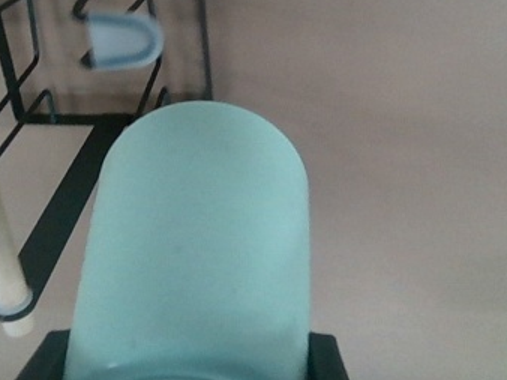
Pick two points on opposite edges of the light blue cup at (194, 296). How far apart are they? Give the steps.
Physical size: about 5.7 cm
Edges: (78, 291), (307, 302)
Size in the image = sqrt((307 - 78)^2 + (302 - 291)^2) = 229 px
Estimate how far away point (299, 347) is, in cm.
13.2
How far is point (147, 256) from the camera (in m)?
0.136
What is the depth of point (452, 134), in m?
0.376
